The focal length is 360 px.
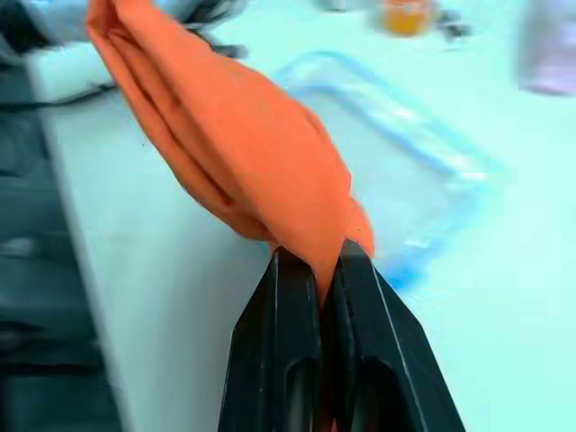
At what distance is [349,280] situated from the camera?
67mm

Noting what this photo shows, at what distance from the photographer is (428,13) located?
1.607ft

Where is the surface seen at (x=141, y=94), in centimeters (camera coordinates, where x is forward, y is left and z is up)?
(9.1, 3.7, 3.1)

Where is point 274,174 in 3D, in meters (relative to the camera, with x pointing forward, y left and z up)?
(0.076, 0.003, 0.009)

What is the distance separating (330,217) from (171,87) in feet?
0.161

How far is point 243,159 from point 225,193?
14 millimetres

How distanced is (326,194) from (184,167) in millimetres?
36

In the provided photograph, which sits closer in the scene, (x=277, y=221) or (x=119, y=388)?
(x=277, y=221)

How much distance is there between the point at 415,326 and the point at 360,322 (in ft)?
0.035

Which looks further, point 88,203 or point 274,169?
point 88,203

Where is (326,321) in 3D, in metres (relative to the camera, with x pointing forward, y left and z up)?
(0.069, -0.008, -0.021)

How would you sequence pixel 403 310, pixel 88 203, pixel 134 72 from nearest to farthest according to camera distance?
pixel 403 310 → pixel 134 72 → pixel 88 203

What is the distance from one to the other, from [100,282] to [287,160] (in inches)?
10.16

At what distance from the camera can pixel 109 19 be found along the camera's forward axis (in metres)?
0.094

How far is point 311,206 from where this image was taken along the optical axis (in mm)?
75

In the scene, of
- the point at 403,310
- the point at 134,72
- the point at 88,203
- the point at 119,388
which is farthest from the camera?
the point at 88,203

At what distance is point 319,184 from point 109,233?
10.95 inches

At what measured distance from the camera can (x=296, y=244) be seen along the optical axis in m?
0.072

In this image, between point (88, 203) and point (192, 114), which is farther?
point (88, 203)

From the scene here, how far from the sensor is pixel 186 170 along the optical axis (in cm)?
8.7

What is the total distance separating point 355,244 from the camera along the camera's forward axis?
0.077 metres

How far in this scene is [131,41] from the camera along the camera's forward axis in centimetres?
9.2

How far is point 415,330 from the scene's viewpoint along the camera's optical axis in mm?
63
